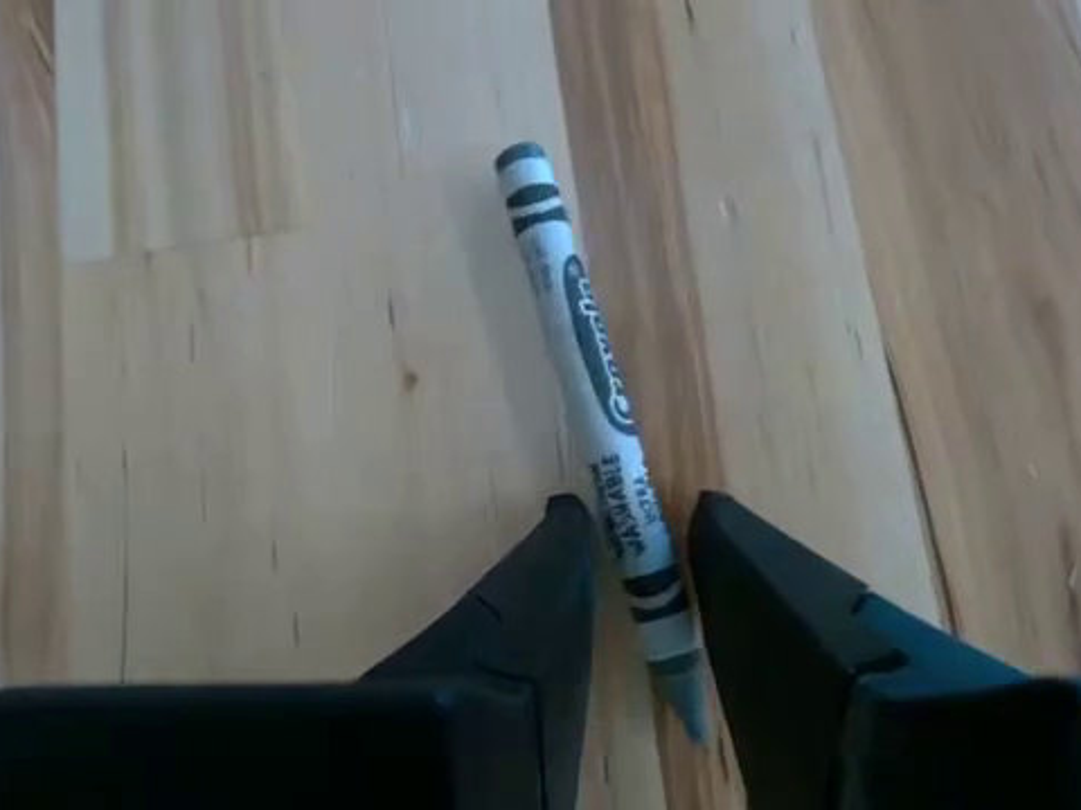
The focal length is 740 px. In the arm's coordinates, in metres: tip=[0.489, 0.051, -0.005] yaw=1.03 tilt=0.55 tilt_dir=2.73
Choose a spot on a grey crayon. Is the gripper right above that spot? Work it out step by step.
Grey crayon: at (595, 406)
Spot straight below the gripper: (655, 530)
Error right in the picture ≈ -0.008 m
Error up in the picture ≈ 0.017 m
Picture right, in the arm's axes = (cos(yaw), sin(yaw)) = (cos(1.03), sin(1.03)) = (0.515, 0.857)
Picture up, in the arm's axes = (-sin(yaw), cos(yaw)) = (-0.857, 0.515)
Move = error right × picture right + error up × picture up = -0.008 × (0.515, 0.857) + 0.017 × (-0.857, 0.515) = (-0.019, 0.002) m
Goal = tip + move = (0.489, 0.051) + (-0.019, 0.002) = (0.470, 0.053) m
Length of the move = √((-0.019)² + 0.002²) = 0.019 m
Lined up (within 0.02 m)? 0.019 < 0.02, so yes
